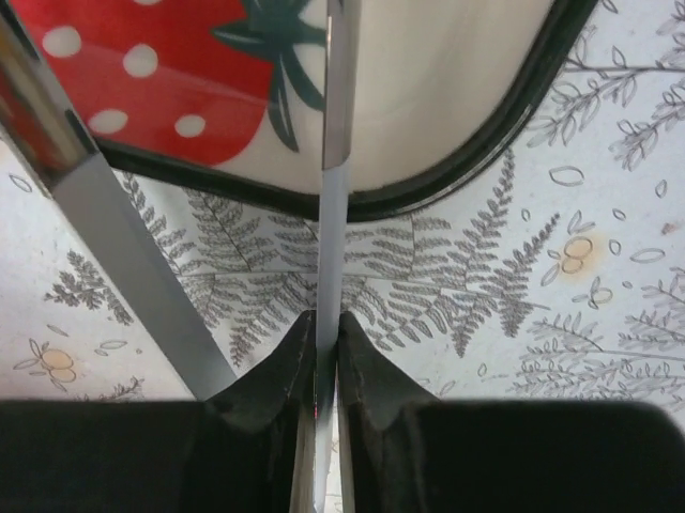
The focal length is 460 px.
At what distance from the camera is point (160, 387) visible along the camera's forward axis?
0.168m

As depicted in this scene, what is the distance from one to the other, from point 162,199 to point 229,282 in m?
0.033

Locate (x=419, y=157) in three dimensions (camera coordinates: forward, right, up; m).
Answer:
(0.118, 0.019, 0.025)

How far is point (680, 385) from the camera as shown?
0.189 metres

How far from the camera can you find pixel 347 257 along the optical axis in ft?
0.467

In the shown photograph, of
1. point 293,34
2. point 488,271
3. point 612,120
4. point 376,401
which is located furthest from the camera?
point 488,271

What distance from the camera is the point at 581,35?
0.368ft

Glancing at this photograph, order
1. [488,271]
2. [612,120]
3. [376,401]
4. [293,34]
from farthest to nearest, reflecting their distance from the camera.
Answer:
[488,271]
[612,120]
[293,34]
[376,401]

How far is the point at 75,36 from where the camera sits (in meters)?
0.100

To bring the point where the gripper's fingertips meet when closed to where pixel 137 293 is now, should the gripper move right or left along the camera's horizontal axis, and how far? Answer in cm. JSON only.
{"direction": "left", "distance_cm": 4.2}

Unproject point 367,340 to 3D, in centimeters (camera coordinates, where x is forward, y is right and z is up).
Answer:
(11.2, 0.6, -2.0)

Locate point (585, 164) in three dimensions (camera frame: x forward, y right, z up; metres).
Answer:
(0.131, 0.068, 0.026)

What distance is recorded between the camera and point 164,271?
108 millimetres

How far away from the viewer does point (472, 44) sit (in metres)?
0.106

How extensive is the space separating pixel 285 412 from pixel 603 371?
0.521ft

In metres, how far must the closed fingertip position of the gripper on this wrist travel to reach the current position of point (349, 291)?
0.011

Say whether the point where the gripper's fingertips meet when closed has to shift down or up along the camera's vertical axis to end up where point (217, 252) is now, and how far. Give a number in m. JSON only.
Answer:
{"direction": "up", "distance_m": 0.021}

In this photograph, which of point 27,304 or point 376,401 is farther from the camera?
point 27,304

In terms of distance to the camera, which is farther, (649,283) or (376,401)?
(649,283)

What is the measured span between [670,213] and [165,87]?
148 millimetres

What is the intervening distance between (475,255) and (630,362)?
8.7 centimetres

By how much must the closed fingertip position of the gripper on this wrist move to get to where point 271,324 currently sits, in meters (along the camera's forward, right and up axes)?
(0.006, -0.019, -0.003)

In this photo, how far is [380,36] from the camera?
4.11 inches

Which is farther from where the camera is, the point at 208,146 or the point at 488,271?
the point at 488,271

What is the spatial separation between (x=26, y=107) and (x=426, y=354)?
0.138 m

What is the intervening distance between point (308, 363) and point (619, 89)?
0.343 ft

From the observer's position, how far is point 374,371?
3.61 inches
